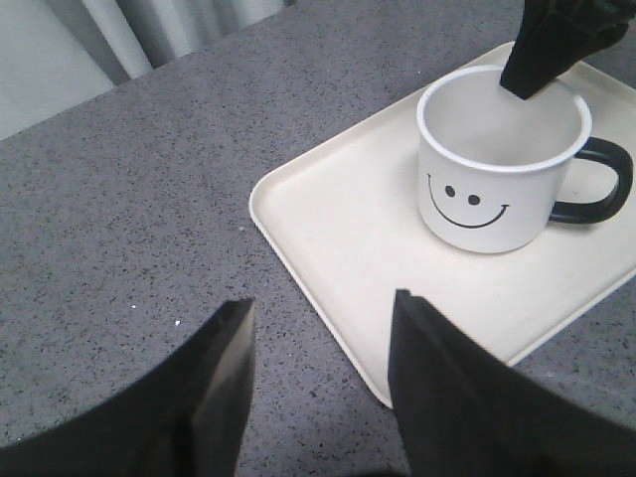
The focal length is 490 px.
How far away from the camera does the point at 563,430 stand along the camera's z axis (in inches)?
2.54

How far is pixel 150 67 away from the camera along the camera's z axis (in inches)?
21.32

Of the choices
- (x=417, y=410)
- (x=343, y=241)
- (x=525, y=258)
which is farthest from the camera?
(x=343, y=241)

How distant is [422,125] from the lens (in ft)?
0.934

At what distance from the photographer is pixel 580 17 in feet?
0.794

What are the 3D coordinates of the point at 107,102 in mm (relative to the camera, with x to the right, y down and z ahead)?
(-217, -117, 505)

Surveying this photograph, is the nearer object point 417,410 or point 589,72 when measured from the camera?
point 417,410

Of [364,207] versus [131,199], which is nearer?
[364,207]

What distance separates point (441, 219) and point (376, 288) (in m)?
0.063

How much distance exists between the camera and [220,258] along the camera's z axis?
1.188 feet

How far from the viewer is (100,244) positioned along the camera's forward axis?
0.388m

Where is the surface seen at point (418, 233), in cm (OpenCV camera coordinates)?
(7.1, 1.2, 34.5)

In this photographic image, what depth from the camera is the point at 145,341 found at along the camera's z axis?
12.97 inches

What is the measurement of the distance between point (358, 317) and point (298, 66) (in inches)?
11.30

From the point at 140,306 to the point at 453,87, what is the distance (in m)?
0.259

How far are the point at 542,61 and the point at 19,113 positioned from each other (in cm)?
47.1

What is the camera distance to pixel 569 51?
0.257 m

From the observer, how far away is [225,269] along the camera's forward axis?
355 mm

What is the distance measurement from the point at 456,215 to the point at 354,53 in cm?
25.9

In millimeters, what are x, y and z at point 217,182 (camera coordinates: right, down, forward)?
(-86, -29, 412)

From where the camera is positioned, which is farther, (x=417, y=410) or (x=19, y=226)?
(x=19, y=226)

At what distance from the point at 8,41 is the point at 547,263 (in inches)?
18.86

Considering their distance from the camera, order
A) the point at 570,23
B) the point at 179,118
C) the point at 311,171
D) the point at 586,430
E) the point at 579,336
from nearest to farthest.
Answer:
the point at 586,430 < the point at 570,23 < the point at 579,336 < the point at 311,171 < the point at 179,118
